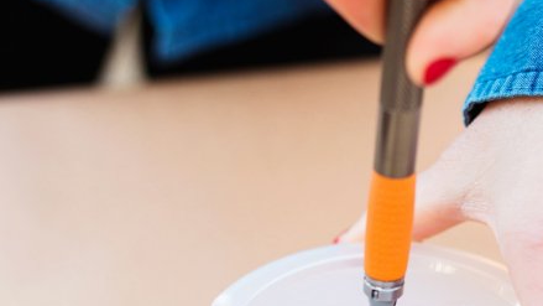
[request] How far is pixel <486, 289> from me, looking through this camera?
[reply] 46.7 cm.
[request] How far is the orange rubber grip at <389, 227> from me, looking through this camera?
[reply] 41.4 cm.
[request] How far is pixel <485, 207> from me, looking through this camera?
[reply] 43.2 cm.
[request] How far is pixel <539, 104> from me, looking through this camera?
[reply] 43.4 cm.
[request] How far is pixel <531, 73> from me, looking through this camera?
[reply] 43.5 cm.
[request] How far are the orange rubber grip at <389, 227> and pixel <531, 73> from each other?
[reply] It comes to 6.4 cm.
